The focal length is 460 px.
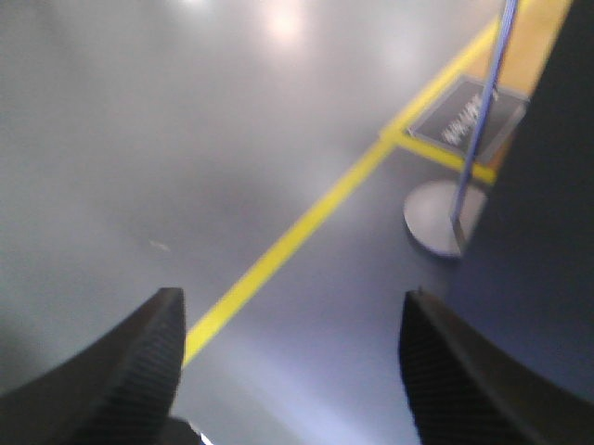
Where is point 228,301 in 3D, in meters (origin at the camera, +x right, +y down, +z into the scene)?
(-0.185, 0.241, 1.231)

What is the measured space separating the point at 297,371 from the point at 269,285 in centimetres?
25.1

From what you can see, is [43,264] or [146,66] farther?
[146,66]

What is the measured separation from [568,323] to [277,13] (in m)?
2.017

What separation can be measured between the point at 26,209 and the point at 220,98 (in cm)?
80.0

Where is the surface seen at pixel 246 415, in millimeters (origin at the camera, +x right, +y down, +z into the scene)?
(-116, 459, 1042)

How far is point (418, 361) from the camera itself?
0.354 ft

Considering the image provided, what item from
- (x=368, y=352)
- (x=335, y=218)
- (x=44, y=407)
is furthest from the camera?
(x=335, y=218)

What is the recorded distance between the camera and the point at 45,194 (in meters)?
1.593

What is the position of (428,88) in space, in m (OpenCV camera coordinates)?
(0.490, -0.466, 1.737)

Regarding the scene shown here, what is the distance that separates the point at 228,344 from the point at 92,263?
51.4 centimetres

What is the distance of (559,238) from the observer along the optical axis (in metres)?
0.538

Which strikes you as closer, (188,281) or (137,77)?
(188,281)

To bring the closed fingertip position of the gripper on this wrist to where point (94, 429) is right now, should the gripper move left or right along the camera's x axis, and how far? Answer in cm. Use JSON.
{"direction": "left", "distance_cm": 3.0}

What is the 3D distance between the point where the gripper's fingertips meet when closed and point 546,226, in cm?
51.4

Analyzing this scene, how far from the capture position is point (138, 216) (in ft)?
4.823

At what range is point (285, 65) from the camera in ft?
6.388

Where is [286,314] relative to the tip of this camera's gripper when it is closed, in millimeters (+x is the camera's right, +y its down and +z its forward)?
(-30, 237, 1072)

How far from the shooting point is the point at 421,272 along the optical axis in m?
1.233

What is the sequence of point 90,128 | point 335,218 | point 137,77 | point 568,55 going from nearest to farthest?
point 568,55
point 335,218
point 90,128
point 137,77

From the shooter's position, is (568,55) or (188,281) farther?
(188,281)

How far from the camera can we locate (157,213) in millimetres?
1470

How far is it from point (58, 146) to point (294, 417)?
53.83 inches

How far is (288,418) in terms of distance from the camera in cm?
103.1

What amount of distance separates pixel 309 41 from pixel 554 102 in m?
1.684

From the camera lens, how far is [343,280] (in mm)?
1241

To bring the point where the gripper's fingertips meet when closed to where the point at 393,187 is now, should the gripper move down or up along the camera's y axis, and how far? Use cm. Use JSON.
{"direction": "up", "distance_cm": 10.5}
